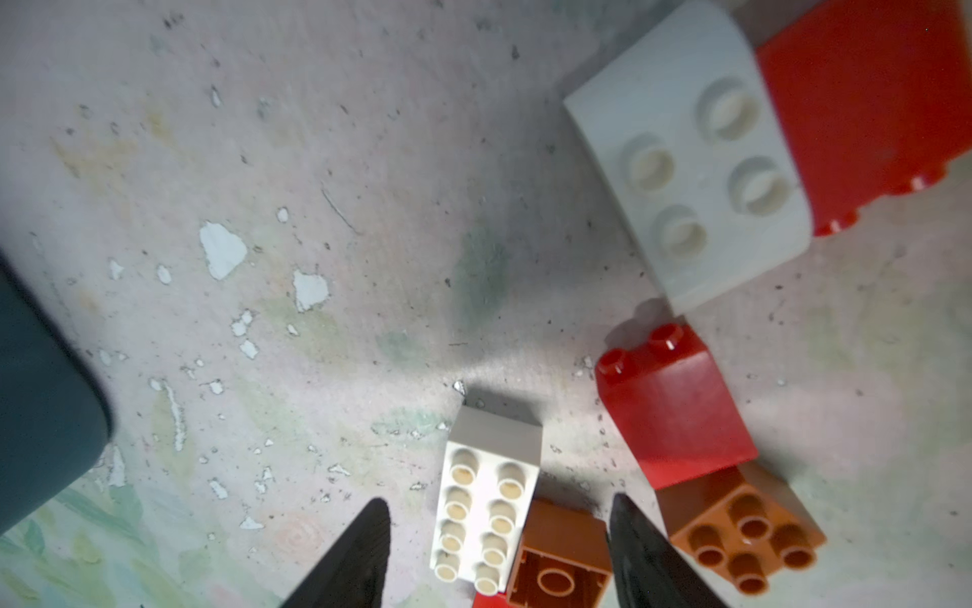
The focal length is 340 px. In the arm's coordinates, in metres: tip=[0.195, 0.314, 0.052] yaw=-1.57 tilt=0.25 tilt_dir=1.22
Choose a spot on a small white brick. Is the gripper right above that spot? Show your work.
Small white brick: at (494, 446)
Going straight down, the gripper lands at: (503, 461)
Offset right in the image ≈ -0.004 m
Offset up in the image ≈ 0.003 m
Image right, in the arm's axes = (cos(yaw), sin(yaw)) = (cos(-1.57), sin(-1.57)) = (0.001, -1.000)
Image up, in the arm's axes = (-sin(yaw), cos(yaw)) = (1.000, 0.001)
Move = offset right * image right + offset up * image up = -0.004 * (0.001, -1.000) + 0.003 * (1.000, 0.001) = (0.003, 0.004) m
Goal = tip + move = (0.195, 0.314) + (0.003, 0.004) = (0.198, 0.318) m
Distance to move = sqrt(0.003^2 + 0.004^2) = 0.005 m
Lined up (within 0.02 m)? 0.005 < 0.02, so yes
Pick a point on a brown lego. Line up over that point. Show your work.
Brown lego: at (562, 566)
Going straight down, the gripper lands at: (503, 461)
Offset right in the image ≈ 0.021 m
Offset up in the image ≈ -0.038 m
Image right, in the arm's axes = (cos(yaw), sin(yaw)) = (cos(-1.57), sin(-1.57)) = (0.001, -1.000)
Image up, in the arm's axes = (-sin(yaw), cos(yaw)) = (1.000, 0.001)
Move = offset right * image right + offset up * image up = 0.021 * (0.001, -1.000) + (-0.038) * (1.000, 0.001) = (-0.038, -0.021) m
Goal = tip + move = (0.195, 0.314) + (-0.038, -0.021) = (0.157, 0.293) m
Distance to move = sqrt((-0.038)^2 + (-0.021)^2) = 0.043 m
Lined up already (within 0.02 m)? 0.043 >= 0.02, so no
